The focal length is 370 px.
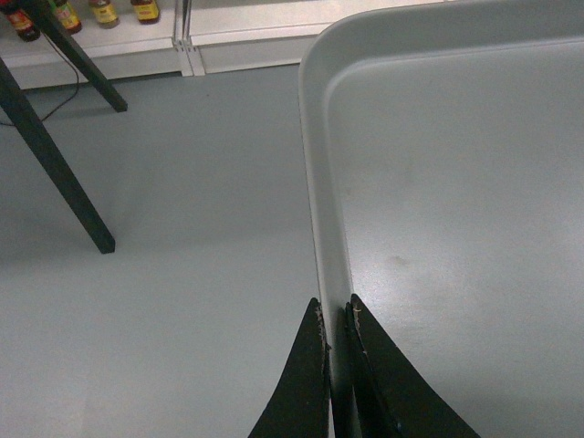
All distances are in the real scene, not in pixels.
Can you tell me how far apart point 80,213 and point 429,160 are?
0.985 metres

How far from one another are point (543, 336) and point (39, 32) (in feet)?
5.244

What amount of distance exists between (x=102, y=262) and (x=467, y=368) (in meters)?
1.082

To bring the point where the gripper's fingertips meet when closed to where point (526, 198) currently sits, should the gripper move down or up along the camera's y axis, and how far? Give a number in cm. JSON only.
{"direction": "up", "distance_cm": 3.1}

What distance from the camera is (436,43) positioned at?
142 millimetres

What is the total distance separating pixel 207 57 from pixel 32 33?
56.2 centimetres

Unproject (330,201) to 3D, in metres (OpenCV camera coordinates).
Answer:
(0.010, -0.008, 0.121)

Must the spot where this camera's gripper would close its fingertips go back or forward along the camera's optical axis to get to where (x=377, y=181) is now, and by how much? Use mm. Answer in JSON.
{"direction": "forward", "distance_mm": 22}

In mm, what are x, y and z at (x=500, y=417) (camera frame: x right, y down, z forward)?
(56, 54, 100)

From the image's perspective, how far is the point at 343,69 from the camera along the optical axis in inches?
5.61

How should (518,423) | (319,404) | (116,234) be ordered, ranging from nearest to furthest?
(319,404) < (518,423) < (116,234)

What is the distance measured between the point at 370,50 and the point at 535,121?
66 mm

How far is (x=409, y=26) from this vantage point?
0.456 feet

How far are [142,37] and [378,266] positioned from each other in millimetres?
1377

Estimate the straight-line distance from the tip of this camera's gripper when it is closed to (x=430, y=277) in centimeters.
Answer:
3.1

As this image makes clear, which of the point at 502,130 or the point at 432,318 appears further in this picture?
the point at 502,130

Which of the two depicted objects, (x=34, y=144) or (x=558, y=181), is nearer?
(x=558, y=181)

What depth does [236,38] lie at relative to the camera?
4.019ft

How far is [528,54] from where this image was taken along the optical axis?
0.465ft

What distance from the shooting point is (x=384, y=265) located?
0.109m

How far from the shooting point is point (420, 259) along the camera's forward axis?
0.109 metres

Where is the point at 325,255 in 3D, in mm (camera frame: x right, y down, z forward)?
(8, 9, 108)

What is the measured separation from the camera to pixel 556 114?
13.2 cm

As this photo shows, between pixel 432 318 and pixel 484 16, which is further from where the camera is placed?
pixel 484 16

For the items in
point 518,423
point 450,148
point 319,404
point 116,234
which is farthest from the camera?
point 116,234

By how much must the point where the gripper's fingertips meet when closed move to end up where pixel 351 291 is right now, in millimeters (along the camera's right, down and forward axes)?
(6, -3, 5)

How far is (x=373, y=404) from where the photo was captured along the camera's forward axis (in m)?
0.073
